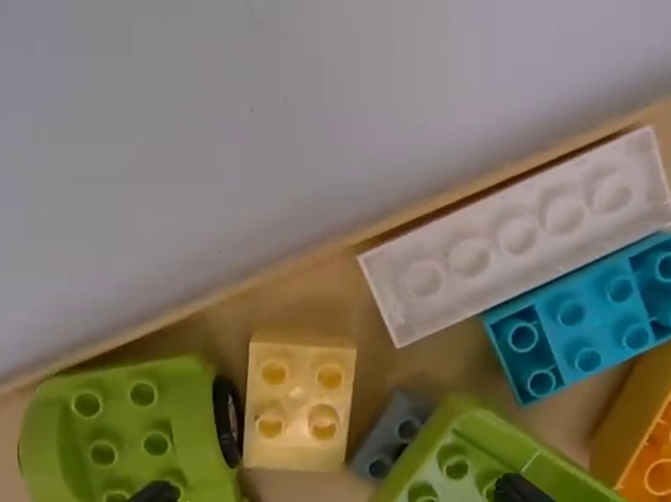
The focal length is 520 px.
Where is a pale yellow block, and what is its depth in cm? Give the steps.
Location: (301, 374)
Opposite edges: (294, 469), (303, 335)
Size in the image = sqrt((303 - 294)^2 + (469 - 335)^2) = 134 px
True size: about 4.4 cm
Depth = focal length * true size / size in the image = 520 * 4.4 / 134 = 17.1 cm
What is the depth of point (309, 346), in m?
0.158
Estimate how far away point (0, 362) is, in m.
0.170
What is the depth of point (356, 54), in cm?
15.8
